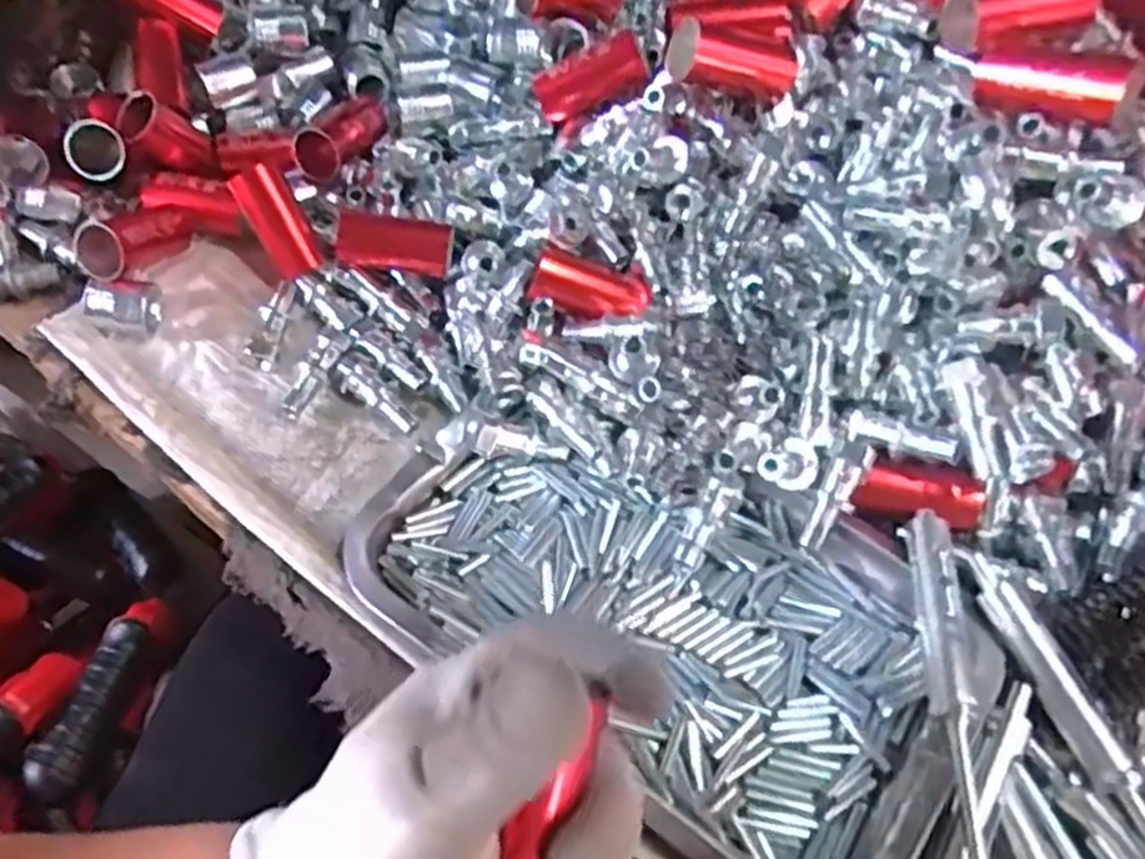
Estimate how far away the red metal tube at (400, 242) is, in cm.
46.2
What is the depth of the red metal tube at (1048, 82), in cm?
40.5
